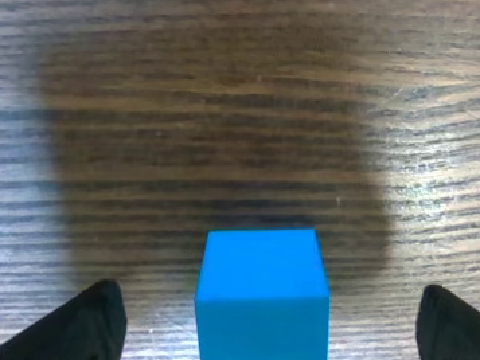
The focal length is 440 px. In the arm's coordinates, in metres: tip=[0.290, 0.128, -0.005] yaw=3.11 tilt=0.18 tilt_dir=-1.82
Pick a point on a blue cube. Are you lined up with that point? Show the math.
Blue cube: pixel (262, 310)
Spot straight below the gripper: (269, 307)
Error right in the picture: about -0.001 m
Error up in the picture: about 0.009 m
Picture right, in the arm's axes = (cos(yaw), sin(yaw)) = (cos(3.11), sin(3.11)) = (-1.000, 0.032)
Picture up, in the arm's axes = (-sin(yaw), cos(yaw)) = (-0.032, -1.000)
Move = error right * picture right + error up * picture up = -0.001 * (-1.000, 0.032) + 0.009 * (-0.032, -1.000) = (0.001, -0.009) m
New position = tip + move = (0.290, 0.128) + (0.001, -0.009) = (0.291, 0.119) m
Distance to move = sqrt(0.001^2 + (-0.009)^2) = 0.009 m
Lined up (within 0.02 m)? 0.009 < 0.02, so yes
